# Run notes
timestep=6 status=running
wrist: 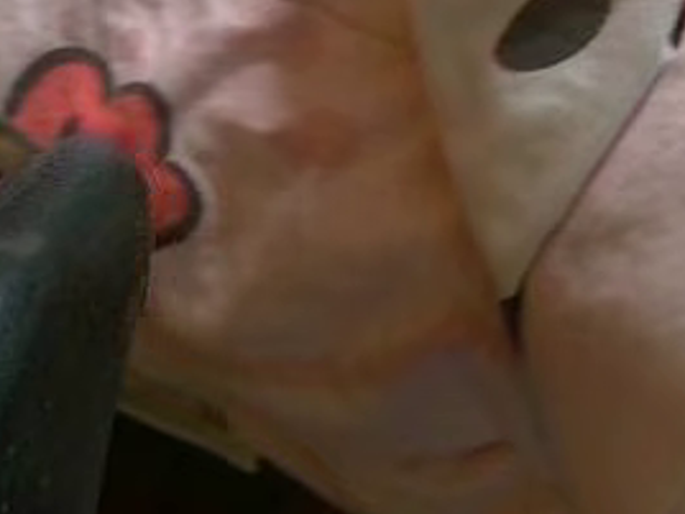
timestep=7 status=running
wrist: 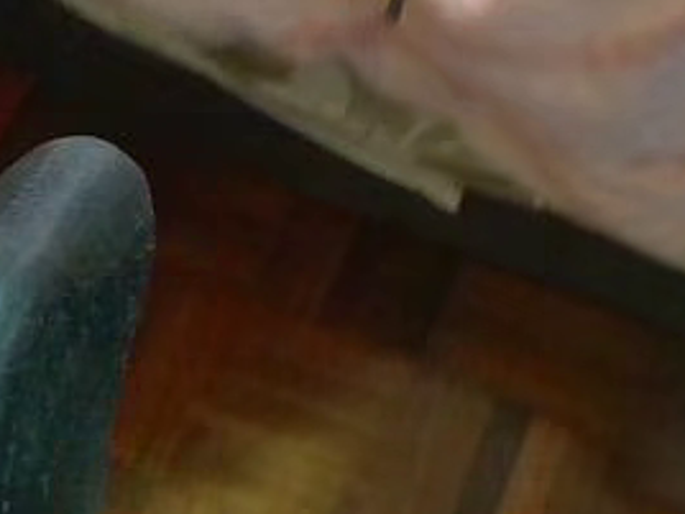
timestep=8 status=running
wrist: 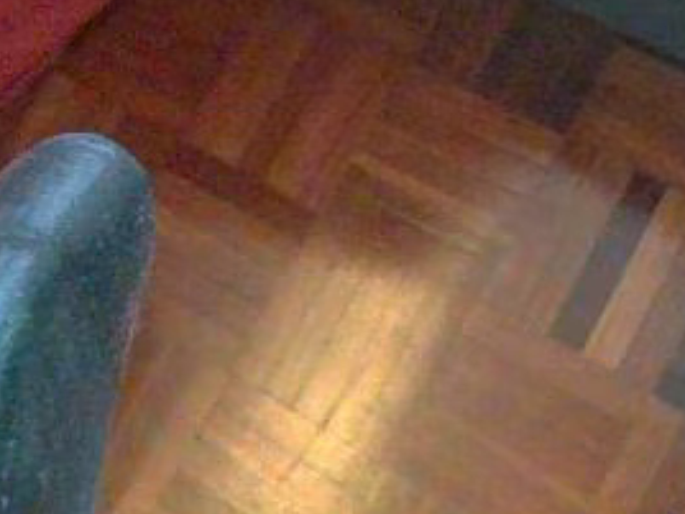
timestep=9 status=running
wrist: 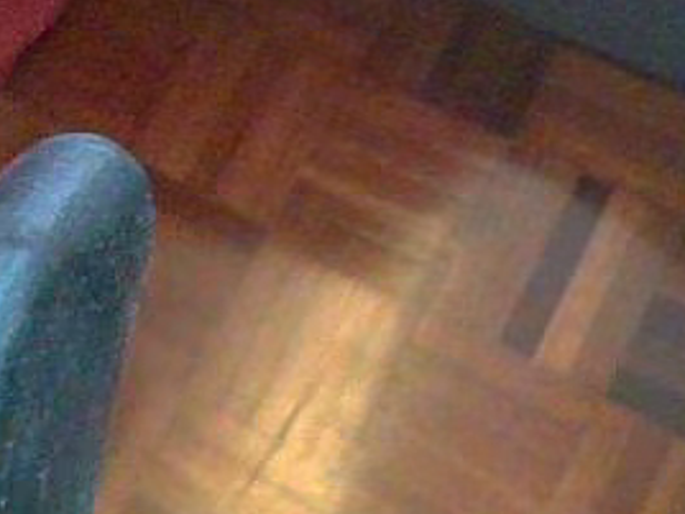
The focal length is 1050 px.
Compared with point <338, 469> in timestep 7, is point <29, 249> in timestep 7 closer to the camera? yes
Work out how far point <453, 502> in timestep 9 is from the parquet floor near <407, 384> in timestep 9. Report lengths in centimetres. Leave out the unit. 8.0
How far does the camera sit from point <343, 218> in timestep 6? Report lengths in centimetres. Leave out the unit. 23.9
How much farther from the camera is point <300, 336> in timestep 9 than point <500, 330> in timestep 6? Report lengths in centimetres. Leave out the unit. 51.1
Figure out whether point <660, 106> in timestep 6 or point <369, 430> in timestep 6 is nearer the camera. point <660, 106> in timestep 6
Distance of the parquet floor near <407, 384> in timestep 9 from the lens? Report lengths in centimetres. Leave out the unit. 69.6
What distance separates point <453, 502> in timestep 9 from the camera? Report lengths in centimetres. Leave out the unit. 67.8
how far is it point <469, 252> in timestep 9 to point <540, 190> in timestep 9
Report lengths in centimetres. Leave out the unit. 6.4
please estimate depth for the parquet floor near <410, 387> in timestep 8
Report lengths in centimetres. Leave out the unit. 69.9
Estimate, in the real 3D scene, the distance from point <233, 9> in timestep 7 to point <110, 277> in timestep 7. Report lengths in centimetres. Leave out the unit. 26.2
